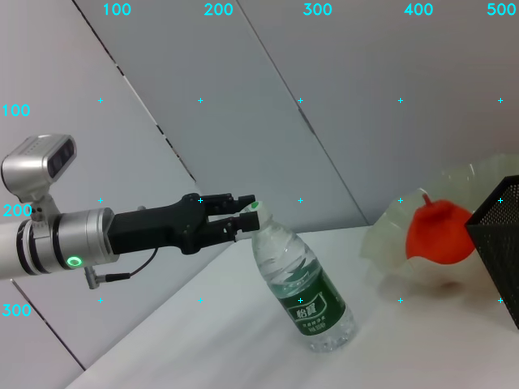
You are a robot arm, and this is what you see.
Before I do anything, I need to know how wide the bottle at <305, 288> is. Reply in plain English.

Around 2.3 inches across.

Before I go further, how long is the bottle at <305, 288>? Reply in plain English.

Looks like 7.2 inches.

